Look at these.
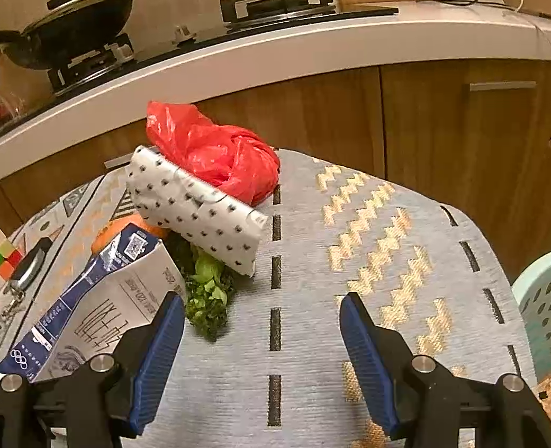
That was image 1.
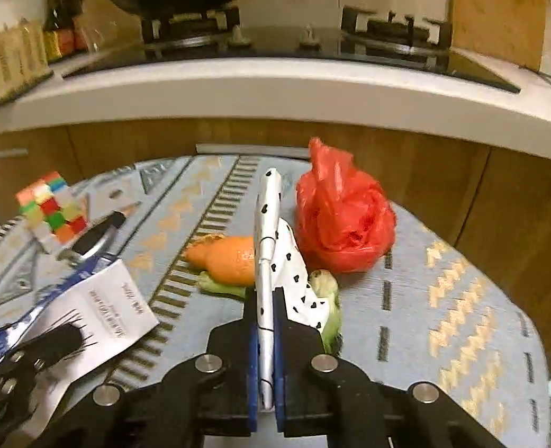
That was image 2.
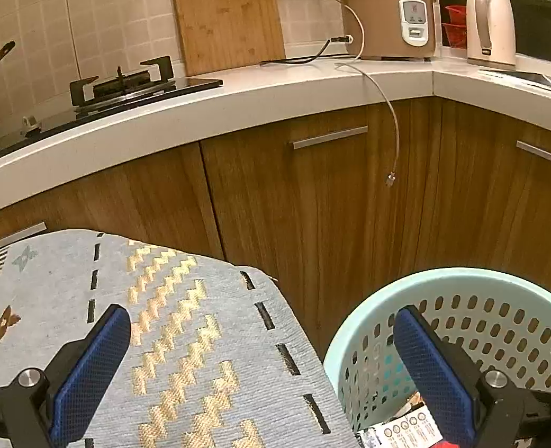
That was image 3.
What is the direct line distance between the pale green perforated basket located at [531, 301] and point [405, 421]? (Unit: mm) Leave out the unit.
190
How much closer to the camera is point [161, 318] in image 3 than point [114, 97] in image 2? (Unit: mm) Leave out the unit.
145
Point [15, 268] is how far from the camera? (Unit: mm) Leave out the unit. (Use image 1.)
257
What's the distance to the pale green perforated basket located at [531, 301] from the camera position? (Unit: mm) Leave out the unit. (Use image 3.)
254
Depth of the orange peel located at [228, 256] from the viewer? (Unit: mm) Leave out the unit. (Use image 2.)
222
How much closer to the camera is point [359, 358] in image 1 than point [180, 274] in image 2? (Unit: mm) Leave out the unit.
155
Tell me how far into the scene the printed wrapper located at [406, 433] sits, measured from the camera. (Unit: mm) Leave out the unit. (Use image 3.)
284
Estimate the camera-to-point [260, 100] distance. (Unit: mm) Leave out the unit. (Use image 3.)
400
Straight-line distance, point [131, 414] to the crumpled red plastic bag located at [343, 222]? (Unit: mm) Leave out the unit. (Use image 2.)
156
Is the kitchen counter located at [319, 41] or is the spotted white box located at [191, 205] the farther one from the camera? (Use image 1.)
kitchen counter
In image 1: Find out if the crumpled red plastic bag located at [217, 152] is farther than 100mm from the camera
Yes.
